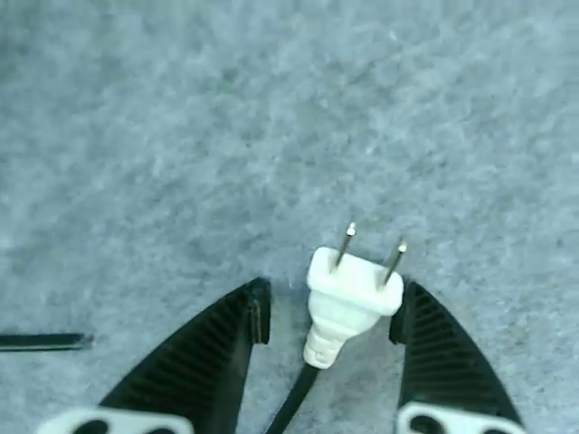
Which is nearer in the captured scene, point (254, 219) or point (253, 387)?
point (254, 219)

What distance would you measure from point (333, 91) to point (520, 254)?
0.219 ft

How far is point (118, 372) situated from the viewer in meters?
0.130

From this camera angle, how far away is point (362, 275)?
0.354 feet

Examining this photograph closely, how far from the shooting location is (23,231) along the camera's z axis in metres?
0.104

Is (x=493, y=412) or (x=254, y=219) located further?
(x=254, y=219)

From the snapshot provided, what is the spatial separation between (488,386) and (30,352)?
0.128m

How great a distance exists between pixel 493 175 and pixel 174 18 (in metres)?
0.078

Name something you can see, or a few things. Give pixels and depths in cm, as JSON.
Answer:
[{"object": "white two-prong plug", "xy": [352, 291], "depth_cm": 10.6}]

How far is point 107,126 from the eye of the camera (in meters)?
0.091

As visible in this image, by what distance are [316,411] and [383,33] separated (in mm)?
119

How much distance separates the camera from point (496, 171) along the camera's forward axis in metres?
0.097

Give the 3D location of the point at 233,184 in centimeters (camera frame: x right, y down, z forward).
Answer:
(-1.6, -0.8, 9.8)

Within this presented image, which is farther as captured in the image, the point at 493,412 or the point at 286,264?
the point at 286,264

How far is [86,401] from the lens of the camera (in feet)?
0.447

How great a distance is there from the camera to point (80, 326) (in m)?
0.120

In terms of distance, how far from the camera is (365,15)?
0.080 metres

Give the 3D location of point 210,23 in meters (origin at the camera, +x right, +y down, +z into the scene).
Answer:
(-0.018, -0.038, 0.081)
